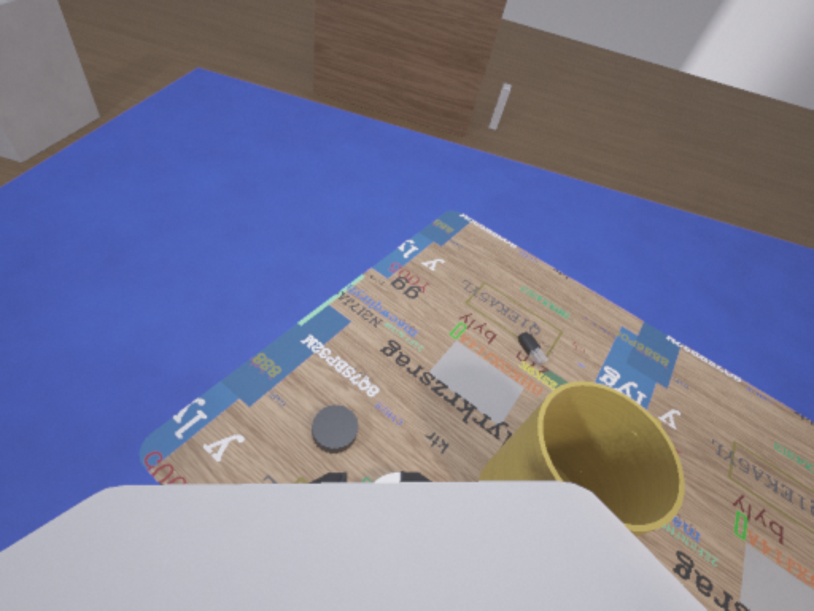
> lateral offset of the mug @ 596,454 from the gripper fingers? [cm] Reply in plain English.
The lateral offset of the mug @ 596,454 from the gripper fingertips is 15.2 cm to the right.
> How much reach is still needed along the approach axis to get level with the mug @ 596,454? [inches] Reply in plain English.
Projected onto the approach axis, the distance from the fingertips to the mug @ 596,454 comes to 6.7 in.
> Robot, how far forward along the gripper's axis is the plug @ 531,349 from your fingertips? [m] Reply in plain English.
The forward offset of the plug @ 531,349 from the gripper's fingertips along the gripper's pointing direction is 0.279 m.
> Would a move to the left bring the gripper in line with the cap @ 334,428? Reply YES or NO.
YES
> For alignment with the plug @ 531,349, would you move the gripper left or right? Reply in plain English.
Compared with the jaws, the plug @ 531,349 is off to the right.
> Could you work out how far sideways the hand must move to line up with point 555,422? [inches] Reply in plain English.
The lateral move that lines the hand up with point 555,422 is 4.8 in to the right.
